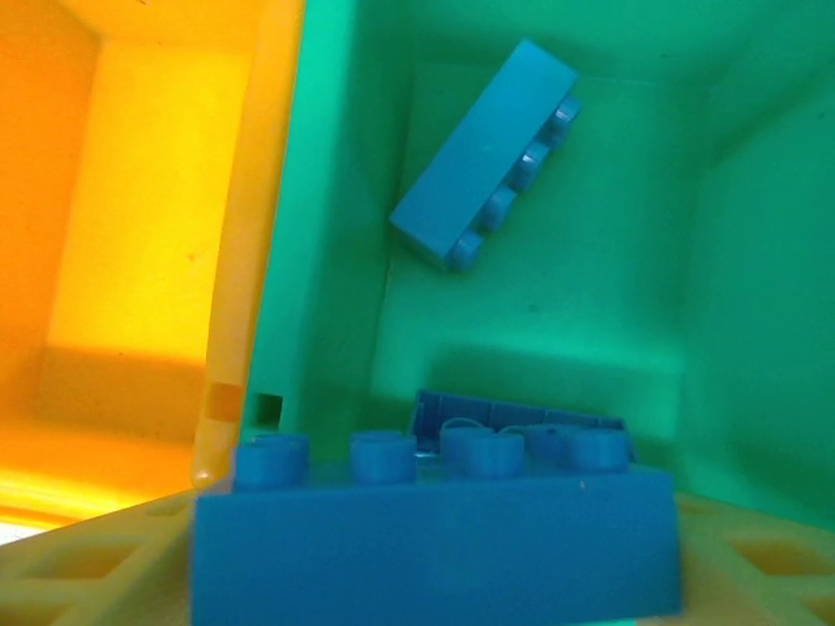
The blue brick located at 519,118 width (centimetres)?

A grasp on the blue brick located at 519,118 requires a jaw opening of about 2.8 cm.

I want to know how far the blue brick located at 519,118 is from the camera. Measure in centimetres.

From where the picture was taken, the blue brick located at 519,118 is about 14.1 cm away.

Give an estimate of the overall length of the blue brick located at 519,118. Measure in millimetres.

The physical length of the blue brick located at 519,118 comes to roughly 65 mm.

